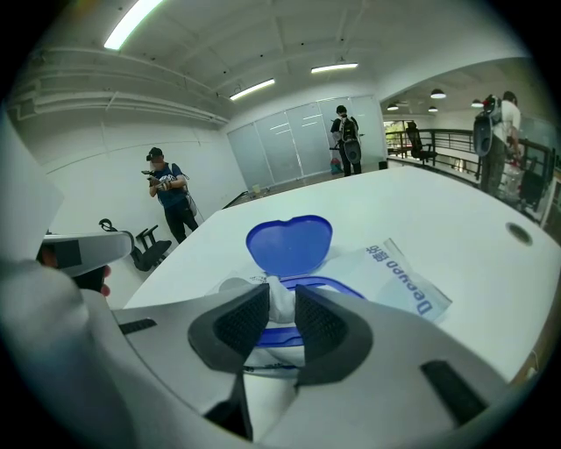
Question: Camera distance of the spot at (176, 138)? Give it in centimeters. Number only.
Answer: 231.0

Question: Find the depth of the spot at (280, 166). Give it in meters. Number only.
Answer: 4.380

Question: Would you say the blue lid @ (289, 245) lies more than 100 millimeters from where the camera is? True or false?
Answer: true

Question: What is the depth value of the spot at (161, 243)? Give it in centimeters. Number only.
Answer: 148.8

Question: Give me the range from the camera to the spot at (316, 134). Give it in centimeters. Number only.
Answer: 371.7

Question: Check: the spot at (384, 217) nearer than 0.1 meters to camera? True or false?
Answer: false

